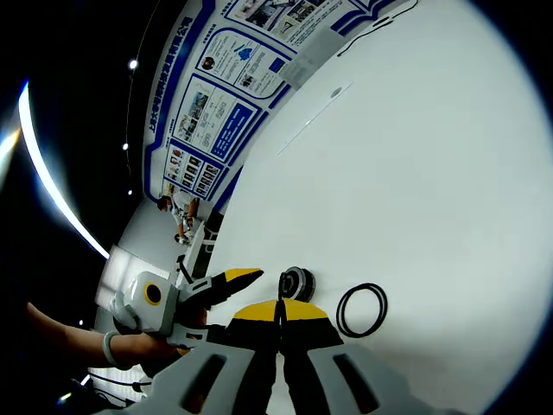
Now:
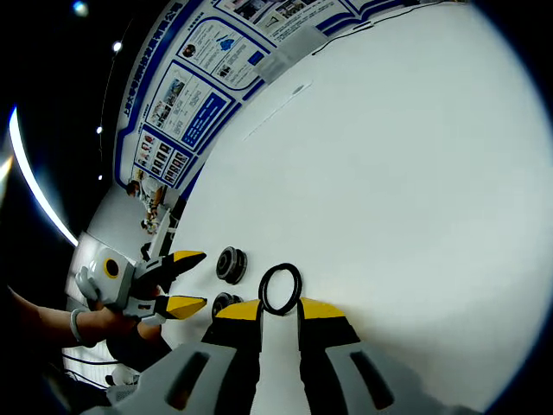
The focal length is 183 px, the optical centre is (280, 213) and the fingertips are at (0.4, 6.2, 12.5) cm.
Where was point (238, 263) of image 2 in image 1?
[307, 284]
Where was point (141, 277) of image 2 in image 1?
[187, 299]
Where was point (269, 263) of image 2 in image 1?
[345, 283]
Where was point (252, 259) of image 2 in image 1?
[322, 279]
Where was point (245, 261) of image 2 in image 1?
[314, 281]
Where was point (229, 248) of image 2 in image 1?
[294, 268]
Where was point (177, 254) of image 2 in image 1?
[229, 273]
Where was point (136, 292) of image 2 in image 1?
[181, 317]
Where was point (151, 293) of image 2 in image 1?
[199, 317]
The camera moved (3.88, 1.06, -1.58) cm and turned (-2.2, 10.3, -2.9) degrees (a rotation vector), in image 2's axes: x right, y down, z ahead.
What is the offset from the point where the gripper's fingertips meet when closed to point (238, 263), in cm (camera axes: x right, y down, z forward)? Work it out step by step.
Same point in image 1: (307, 284)
Lens distortion: too large to triangulate
Depth by eye ≈ 19.7 cm
Right of the camera ≈ -4.6 cm
Down from the camera ≈ 5.6 cm
Offset = (right, down, depth) - fingertips = (-4.6, 5.6, 19.7) - (0.4, 6.2, 12.5) = (-5.0, -0.6, 7.2) cm
Between the fingers? no
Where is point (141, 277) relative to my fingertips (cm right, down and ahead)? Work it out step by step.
Same point in image 1: (187, 299)
Lens distortion: too large to triangulate
Depth by eye ≈ 19.7 cm
Right of the camera ≈ -20.0 cm
Down from the camera ≈ 9.1 cm
Offset = (right, down, depth) - fingertips = (-20.0, 9.1, 19.7) - (0.4, 6.2, 12.5) = (-20.4, 2.9, 7.2) cm
Between the fingers? no
